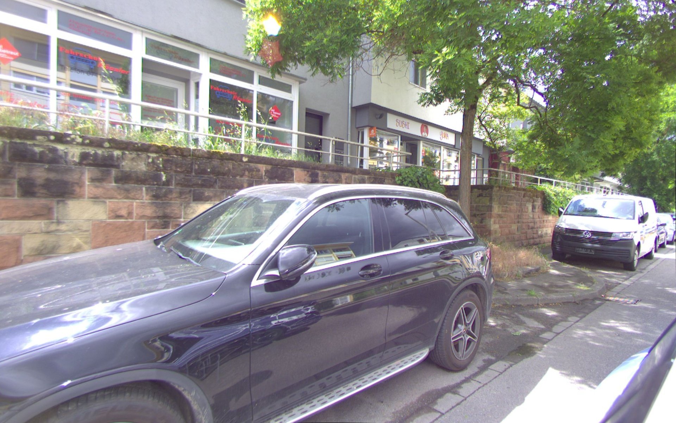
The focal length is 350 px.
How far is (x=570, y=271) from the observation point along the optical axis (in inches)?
287

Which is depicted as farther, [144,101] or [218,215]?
[144,101]

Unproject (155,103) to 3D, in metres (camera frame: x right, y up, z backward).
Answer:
(-2.06, 1.15, -4.04)

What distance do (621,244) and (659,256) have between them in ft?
14.8

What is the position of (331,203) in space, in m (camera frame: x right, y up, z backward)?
(-0.02, 0.02, -2.39)

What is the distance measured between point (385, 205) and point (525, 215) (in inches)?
384

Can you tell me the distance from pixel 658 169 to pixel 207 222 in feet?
122

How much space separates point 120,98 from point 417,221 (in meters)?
3.70

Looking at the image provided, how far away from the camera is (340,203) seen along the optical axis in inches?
104

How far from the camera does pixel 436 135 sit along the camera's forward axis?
1456 cm

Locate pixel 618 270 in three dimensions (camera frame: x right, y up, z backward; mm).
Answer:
(7023, -1489, -8620)

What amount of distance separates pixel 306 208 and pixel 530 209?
1074cm

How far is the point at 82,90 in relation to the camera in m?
3.62

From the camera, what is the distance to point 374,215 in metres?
2.66

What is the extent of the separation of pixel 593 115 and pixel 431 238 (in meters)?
4.15

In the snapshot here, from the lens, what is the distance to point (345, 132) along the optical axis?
1171cm

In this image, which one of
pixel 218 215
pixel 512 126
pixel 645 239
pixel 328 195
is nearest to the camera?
pixel 328 195

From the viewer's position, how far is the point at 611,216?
30.3 ft

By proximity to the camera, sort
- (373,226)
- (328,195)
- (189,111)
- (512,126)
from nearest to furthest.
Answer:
(328,195)
(373,226)
(189,111)
(512,126)

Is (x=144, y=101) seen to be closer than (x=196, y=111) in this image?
Yes

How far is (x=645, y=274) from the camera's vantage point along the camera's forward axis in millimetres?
8206

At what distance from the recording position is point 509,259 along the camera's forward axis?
6.58 meters

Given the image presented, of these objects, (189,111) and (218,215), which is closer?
(218,215)
